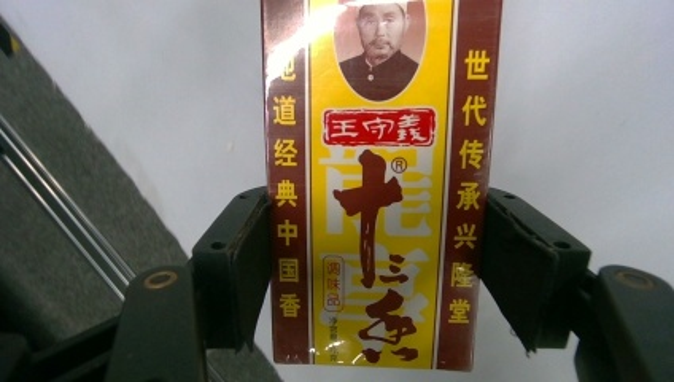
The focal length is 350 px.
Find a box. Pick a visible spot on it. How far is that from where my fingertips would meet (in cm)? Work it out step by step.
Where the fingertips would meet: at (366, 214), depth ≈ 11.4 cm
Box: at (380, 67), depth ≈ 7.7 cm
Ahead = object depth - fingertip depth = 7.7 - 11.4 = -3.7 cm
Right of the fingertips ≈ 0.0 cm
Down from the fingertips ≈ -3.5 cm
Straight-line distance = √(ahead² + right² + down²) = √((-3.7)² + 0.0² + (-3.5)²) = 5.1 cm
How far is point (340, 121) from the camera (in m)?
0.08
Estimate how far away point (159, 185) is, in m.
0.15
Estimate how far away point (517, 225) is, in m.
0.07
